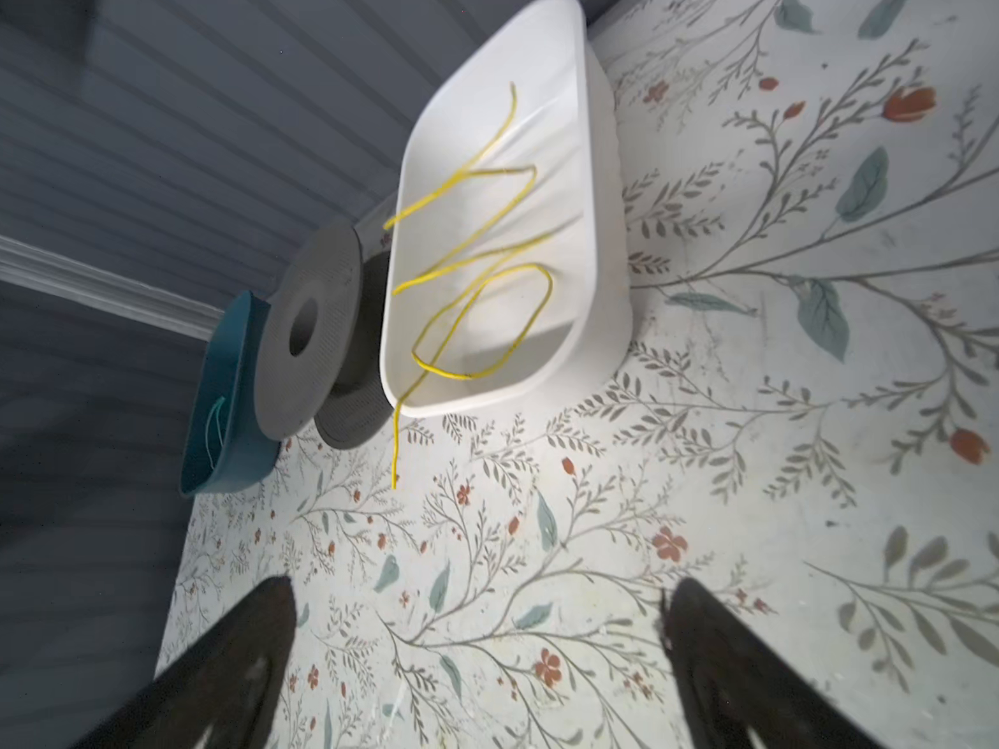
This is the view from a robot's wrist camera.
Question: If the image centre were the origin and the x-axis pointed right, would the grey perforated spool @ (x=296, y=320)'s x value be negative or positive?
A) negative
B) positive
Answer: A

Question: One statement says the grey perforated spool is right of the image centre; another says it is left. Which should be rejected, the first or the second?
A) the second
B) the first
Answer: B

